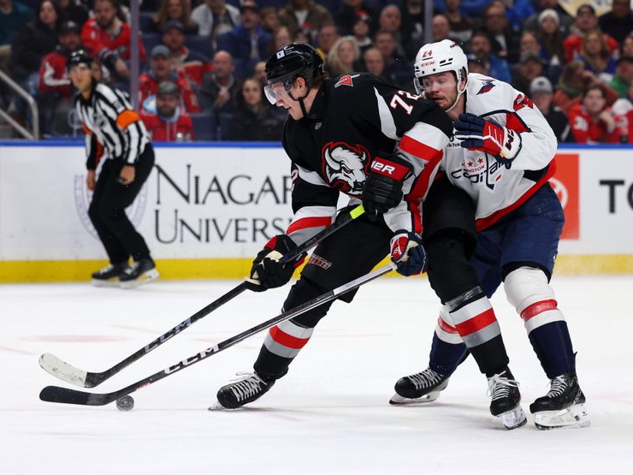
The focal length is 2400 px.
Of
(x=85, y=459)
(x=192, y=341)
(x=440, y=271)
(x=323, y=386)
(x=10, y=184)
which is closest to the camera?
(x=85, y=459)

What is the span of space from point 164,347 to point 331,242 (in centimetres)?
285

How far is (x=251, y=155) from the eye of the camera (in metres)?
16.1

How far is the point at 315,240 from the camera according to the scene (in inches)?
268

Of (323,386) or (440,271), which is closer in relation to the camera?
(440,271)

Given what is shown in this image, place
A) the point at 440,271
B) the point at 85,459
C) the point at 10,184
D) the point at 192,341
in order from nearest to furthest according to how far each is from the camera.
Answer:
the point at 85,459, the point at 440,271, the point at 192,341, the point at 10,184

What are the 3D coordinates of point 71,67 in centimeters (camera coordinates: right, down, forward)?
(-150, -104, 1474)

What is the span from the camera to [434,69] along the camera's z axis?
6570 millimetres

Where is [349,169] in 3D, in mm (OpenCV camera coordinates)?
(93, -190, 6766)

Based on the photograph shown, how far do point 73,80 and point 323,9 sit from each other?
13.6 feet

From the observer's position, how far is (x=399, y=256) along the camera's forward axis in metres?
6.43

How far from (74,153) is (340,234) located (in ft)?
29.5

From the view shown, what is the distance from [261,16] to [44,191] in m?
3.19

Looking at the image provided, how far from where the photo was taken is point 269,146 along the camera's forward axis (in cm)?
1619

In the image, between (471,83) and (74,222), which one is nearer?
(471,83)

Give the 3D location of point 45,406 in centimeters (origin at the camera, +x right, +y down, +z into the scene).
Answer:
(-78, 48, 690)

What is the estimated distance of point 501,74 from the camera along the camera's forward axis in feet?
60.6

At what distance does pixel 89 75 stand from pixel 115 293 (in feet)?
4.57

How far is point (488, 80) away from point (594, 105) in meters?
11.1

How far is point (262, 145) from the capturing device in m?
16.2

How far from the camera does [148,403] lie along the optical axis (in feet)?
23.0

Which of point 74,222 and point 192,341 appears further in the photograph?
point 74,222

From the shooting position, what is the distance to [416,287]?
14.9m
